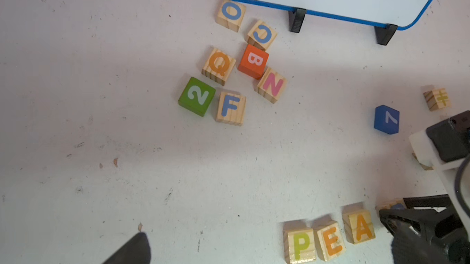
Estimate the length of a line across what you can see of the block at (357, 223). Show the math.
Real span ~ 3.4 cm
Opposite edges: (344, 227), (371, 220)
Span in the image = sqrt((371 - 344)**2 + (227 - 220)**2) = 28 px
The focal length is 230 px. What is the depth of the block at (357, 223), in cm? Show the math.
Distance from the camera = focal length * real span / span in the image = 230 * 3.4 / 28 = 27.9 cm
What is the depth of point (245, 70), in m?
0.282
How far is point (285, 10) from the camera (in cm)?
33.3
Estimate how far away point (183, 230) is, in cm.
22.8
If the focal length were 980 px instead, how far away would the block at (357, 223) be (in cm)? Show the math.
Distance from the camera = focal length * real span / span in the image = 980 * 3.4 / 28 = 119.0 cm
